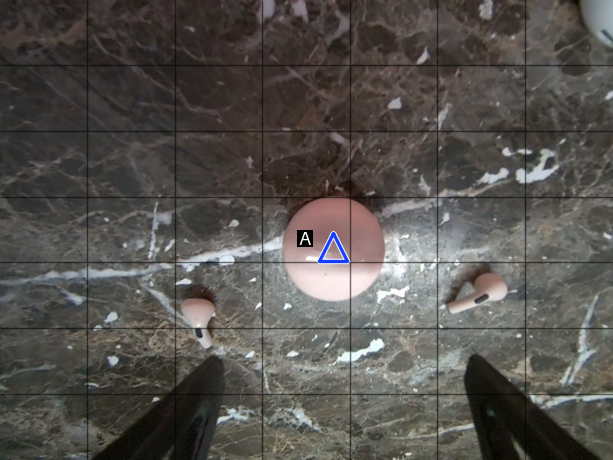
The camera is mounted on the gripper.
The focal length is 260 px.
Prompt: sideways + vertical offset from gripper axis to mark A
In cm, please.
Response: left: 0.2 centimetres / up: 2.8 centimetres

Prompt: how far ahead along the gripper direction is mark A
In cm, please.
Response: roughly 3.5 centimetres

